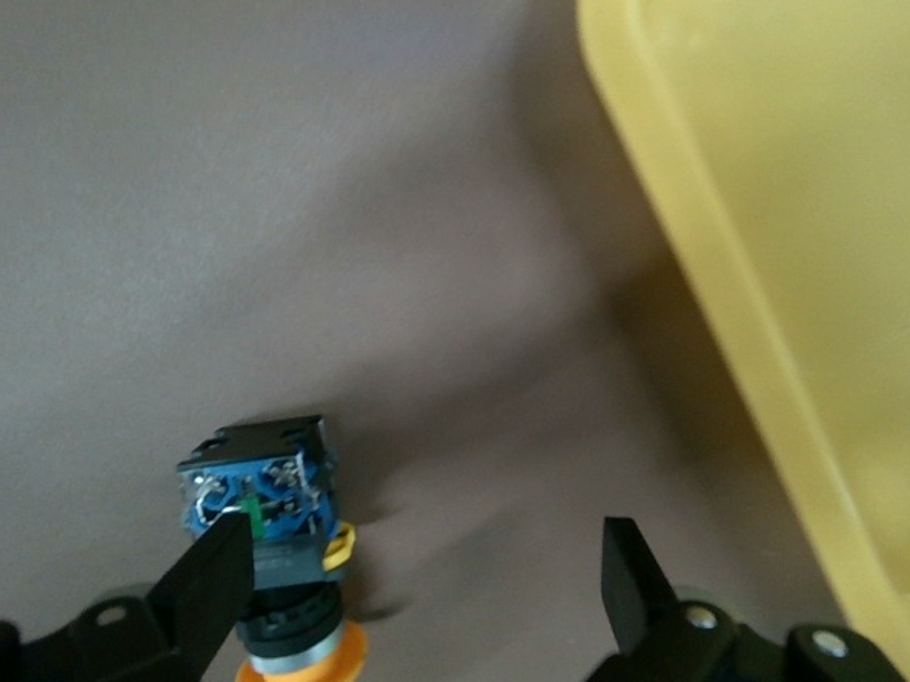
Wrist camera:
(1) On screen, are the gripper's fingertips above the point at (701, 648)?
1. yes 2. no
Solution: 1.
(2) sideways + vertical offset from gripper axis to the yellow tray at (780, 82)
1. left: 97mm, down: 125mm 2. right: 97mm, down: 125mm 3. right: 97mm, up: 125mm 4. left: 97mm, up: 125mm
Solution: 3.
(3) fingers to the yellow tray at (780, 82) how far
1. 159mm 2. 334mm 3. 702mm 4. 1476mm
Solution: 1.
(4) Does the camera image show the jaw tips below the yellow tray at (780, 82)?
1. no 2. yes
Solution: 2.
